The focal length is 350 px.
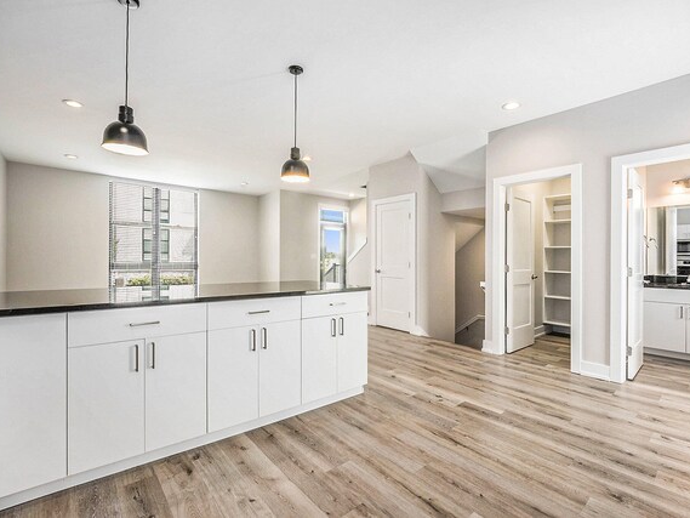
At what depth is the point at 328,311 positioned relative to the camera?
9.02 feet

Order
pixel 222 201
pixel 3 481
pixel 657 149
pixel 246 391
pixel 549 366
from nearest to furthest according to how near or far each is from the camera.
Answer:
pixel 3 481 < pixel 246 391 < pixel 657 149 < pixel 549 366 < pixel 222 201

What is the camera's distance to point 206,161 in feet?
18.6

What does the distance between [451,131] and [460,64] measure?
59.1 inches

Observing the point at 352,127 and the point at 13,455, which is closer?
the point at 13,455

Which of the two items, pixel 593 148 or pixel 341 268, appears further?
pixel 341 268

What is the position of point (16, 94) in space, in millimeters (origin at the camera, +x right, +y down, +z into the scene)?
(-2981, -1500, 3341)

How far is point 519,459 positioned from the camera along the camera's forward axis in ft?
6.57

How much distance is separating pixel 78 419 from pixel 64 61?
2.61 m

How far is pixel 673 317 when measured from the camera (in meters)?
3.81

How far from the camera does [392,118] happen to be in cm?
384

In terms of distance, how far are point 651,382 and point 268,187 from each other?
271 inches

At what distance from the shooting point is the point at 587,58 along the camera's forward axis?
8.53 ft

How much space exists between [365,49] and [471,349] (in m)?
3.52

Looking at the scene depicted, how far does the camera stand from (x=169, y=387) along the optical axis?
6.68ft

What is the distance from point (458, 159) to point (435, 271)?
5.45ft

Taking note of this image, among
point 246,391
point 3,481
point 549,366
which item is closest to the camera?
point 3,481

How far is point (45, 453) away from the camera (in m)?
1.71

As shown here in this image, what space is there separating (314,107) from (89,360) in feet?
9.43

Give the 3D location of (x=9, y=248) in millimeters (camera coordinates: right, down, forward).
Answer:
(-5261, -172, 5773)

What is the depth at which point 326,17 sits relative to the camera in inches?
87.5

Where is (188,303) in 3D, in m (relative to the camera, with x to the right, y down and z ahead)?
(-0.90, 0.26, 2.08)

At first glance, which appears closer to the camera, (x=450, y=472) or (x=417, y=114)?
(x=450, y=472)
